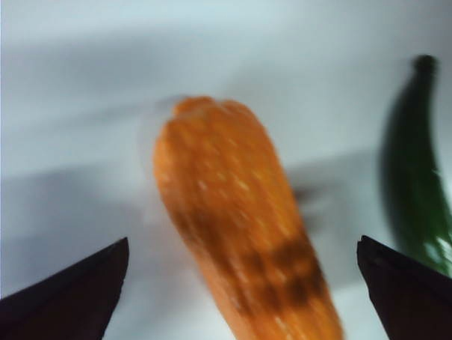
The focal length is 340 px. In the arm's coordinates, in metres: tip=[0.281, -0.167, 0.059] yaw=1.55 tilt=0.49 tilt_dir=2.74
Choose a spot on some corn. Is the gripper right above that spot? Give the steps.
Corn: at (239, 247)
Spot straight below the gripper: (244, 249)
Gap right in the image ≈ -0.004 m
Gap up in the image ≈ 0.001 m
Image right, in the arm's axes = (cos(yaw), sin(yaw)) = (cos(1.55), sin(1.55)) = (0.021, 1.000)
Image up, in the arm's axes = (-sin(yaw), cos(yaw)) = (-1.000, 0.021)
Move = gap right · image right + gap up · image up = -0.004 · (0.021, 1.000) + 0.001 · (-1.000, 0.021) = (-0.001, -0.004) m
Target = tip + move = (0.281, -0.167) + (-0.001, -0.004) = (0.280, -0.171) m
Distance to move = √((-0.001)² + (-0.004)²) = 0.004 m
Lined up (within 0.02 m)? 0.004 < 0.02, so yes
